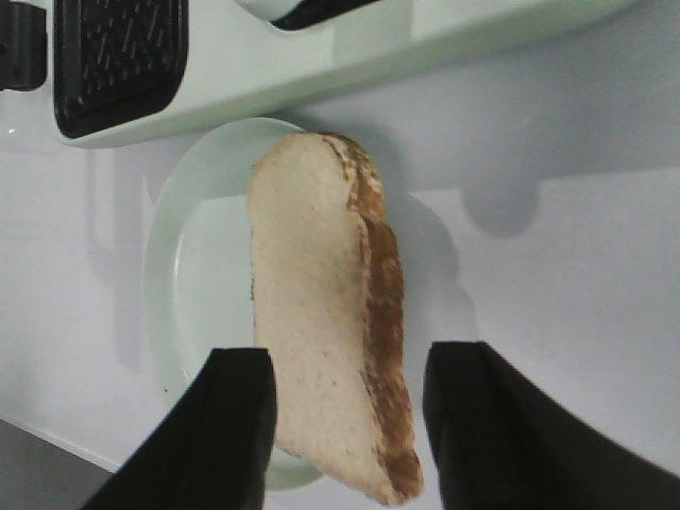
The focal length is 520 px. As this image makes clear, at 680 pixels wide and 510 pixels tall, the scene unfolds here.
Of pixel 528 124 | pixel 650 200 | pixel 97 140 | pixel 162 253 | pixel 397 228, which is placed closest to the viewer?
pixel 650 200

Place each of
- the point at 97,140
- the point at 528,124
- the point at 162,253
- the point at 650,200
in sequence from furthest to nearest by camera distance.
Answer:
the point at 162,253, the point at 97,140, the point at 528,124, the point at 650,200

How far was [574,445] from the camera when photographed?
73 millimetres

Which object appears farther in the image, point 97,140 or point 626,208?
point 97,140

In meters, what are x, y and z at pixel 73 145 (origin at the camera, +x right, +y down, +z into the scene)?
(-0.162, -0.060, 0.324)

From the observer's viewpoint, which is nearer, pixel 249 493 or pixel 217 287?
pixel 249 493

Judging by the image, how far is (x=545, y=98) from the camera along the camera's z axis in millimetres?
203

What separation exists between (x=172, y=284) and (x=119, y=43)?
0.145 m

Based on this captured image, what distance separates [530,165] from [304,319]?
0.360ft

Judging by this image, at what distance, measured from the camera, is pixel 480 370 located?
10.0 centimetres

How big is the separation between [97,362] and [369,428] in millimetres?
304

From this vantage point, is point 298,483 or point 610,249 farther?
point 298,483

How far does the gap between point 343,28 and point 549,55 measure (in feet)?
0.264

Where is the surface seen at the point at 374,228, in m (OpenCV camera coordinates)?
(0.014, -0.005, 0.199)

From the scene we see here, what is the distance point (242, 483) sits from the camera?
72 millimetres

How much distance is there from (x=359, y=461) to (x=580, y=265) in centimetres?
10.9

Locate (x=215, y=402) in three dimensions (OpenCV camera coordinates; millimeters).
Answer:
(-21, 27, 90)

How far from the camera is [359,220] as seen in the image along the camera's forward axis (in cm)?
19.9

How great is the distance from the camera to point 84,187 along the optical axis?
0.438 m

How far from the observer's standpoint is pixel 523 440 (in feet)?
0.258

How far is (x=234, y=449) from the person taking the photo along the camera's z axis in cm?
7.8

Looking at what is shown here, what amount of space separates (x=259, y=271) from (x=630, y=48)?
0.171m

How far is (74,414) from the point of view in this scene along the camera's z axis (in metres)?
0.437
